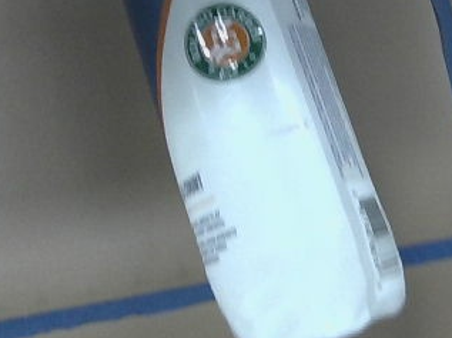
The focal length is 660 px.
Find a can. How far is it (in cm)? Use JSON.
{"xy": [237, 87], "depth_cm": 24.3}
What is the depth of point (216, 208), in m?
0.245
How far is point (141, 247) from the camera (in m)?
0.299
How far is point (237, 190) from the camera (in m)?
0.241
